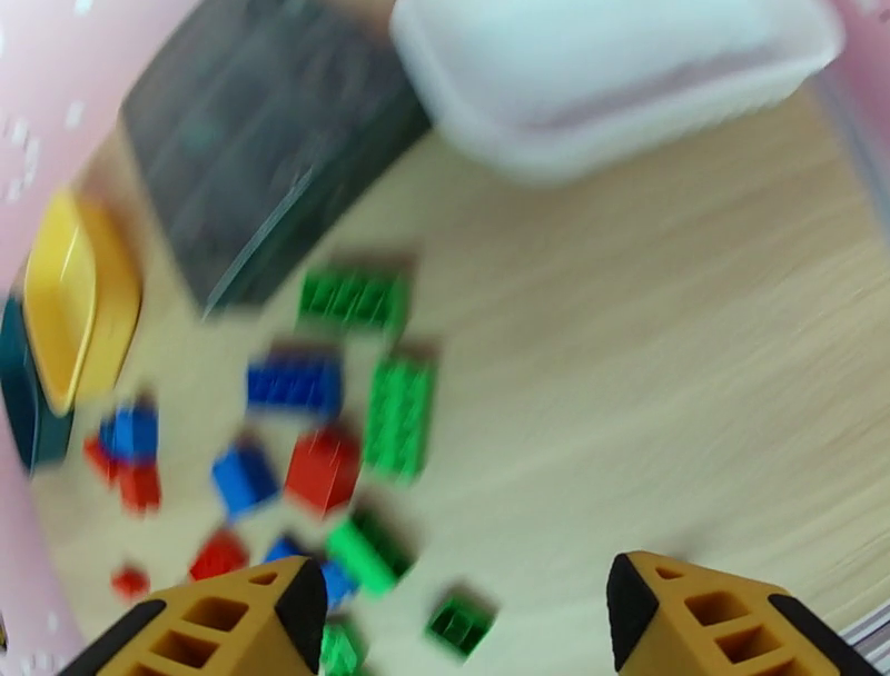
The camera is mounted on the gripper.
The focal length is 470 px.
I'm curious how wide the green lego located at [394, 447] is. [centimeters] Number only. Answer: 3.4
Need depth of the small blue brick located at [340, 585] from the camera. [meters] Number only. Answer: 0.247
